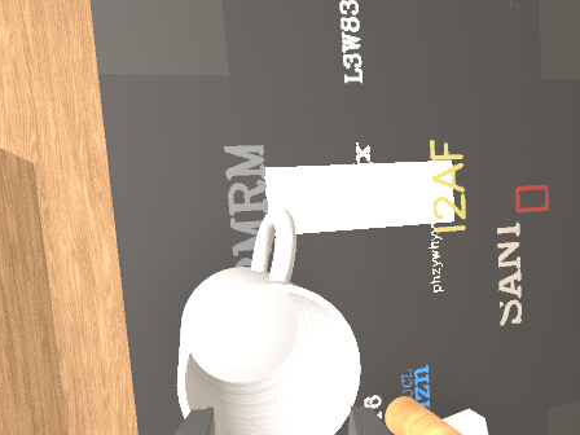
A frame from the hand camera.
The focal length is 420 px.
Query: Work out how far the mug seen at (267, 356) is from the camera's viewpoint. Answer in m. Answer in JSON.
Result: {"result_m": 0.278}
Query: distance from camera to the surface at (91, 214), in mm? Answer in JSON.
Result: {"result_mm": 1009}
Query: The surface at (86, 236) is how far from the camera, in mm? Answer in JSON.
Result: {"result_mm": 1004}
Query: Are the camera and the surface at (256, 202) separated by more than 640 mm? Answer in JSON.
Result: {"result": false}
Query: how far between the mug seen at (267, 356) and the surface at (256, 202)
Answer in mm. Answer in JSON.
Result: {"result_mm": 104}
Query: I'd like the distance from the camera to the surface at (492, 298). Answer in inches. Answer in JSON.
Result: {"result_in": 12.8}
